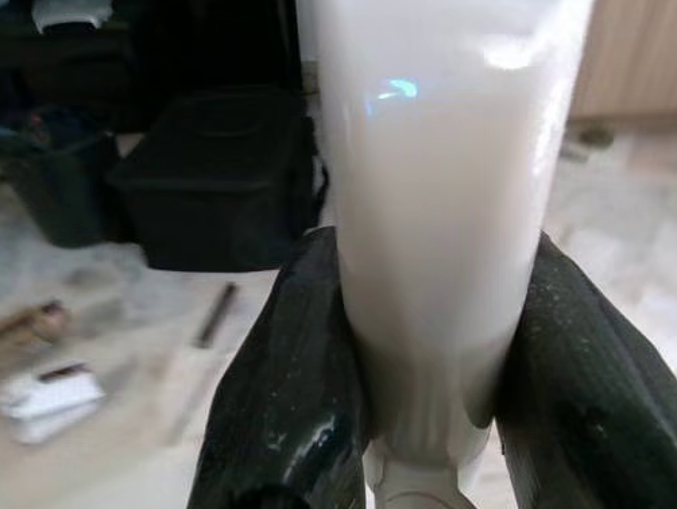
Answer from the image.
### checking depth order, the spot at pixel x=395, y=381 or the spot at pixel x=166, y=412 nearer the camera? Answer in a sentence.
Of the spot at pixel x=395, y=381 and the spot at pixel x=166, y=412, the one in front from the camera's view is the spot at pixel x=395, y=381.

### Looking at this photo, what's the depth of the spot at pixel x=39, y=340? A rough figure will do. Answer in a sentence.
Seen from the camera, the spot at pixel x=39, y=340 lies at a depth of 104 centimetres.

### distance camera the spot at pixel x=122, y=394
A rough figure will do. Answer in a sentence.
The picture puts the spot at pixel x=122, y=394 at a depth of 99 centimetres.

